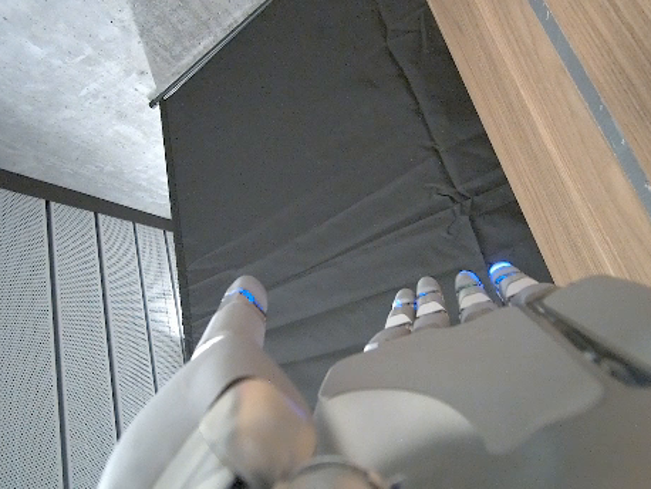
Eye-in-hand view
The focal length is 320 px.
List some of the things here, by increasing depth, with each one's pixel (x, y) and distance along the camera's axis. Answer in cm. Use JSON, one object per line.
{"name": "white perforated panel", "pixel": [87, 390], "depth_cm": 126.5}
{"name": "white perforated panel", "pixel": [128, 329], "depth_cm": 151.0}
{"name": "white perforated panel", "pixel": [165, 324], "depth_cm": 170.4}

